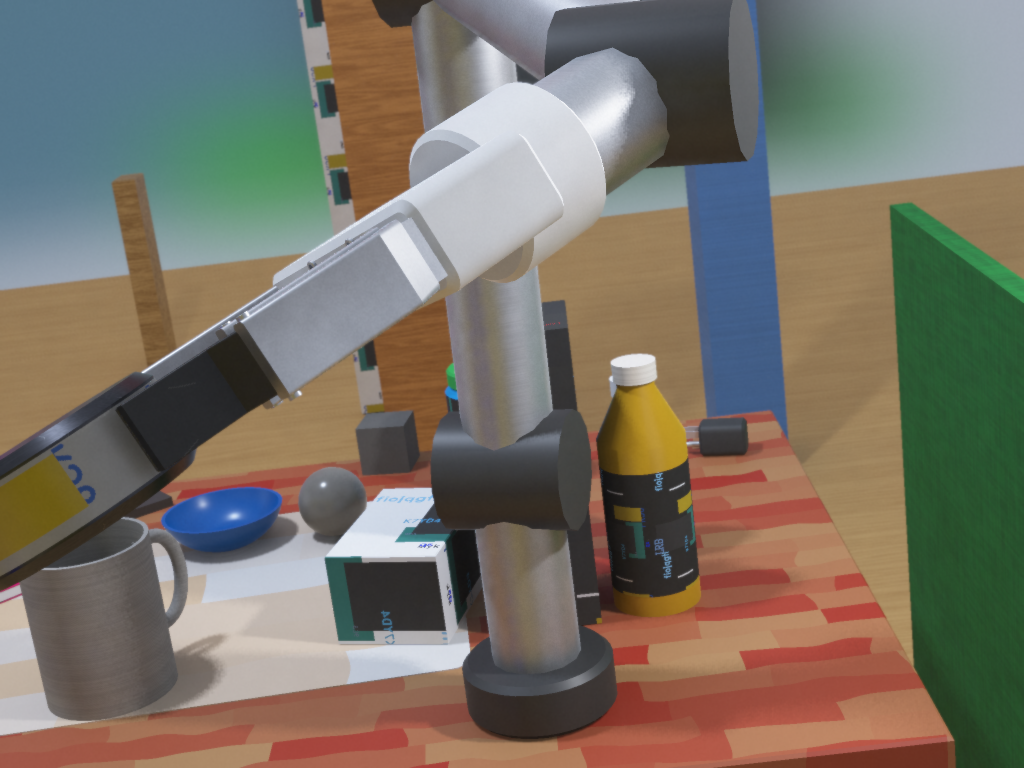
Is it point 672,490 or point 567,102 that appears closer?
point 567,102

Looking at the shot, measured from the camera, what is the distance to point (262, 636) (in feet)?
3.659

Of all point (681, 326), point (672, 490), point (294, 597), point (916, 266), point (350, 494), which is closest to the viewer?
point (672, 490)

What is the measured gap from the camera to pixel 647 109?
0.632 metres

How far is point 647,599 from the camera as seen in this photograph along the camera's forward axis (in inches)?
41.99

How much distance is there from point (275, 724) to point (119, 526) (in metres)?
0.188

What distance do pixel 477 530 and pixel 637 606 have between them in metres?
0.192

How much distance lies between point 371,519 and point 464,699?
0.606 feet

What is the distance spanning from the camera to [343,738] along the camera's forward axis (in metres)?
0.960

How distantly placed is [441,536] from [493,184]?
0.564 metres

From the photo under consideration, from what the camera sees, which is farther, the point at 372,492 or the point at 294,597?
the point at 372,492

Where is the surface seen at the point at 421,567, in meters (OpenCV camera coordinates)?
(-0.061, 0.124, 1.052)

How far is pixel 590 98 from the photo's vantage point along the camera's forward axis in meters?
0.620

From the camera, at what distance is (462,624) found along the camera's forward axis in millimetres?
1094

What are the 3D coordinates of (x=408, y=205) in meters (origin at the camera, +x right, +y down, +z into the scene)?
(-0.035, -0.061, 0.527)

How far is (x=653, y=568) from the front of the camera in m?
1.059

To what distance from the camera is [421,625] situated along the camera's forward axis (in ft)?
3.496
